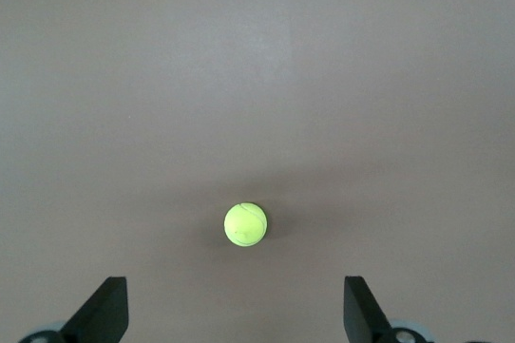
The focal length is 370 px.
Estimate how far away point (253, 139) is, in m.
0.567
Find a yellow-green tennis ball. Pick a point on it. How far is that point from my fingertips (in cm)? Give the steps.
Where the fingertips would meet: at (237, 283), depth: about 16.4 cm
Yellow-green tennis ball: at (245, 225), depth: about 54.8 cm
Ahead = object depth - fingertip depth = 54.8 - 16.4 = 38.4 cm
Right of the fingertips: about -1.2 cm
Down from the fingertips: about 5.8 cm
Total distance = sqrt(ahead^2 + right^2 + down^2) = sqrt(38.4^2 + (-1.2)^2 + 5.8^2) = 38.9 cm
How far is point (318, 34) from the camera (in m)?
0.541
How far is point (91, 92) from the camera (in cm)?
55.6
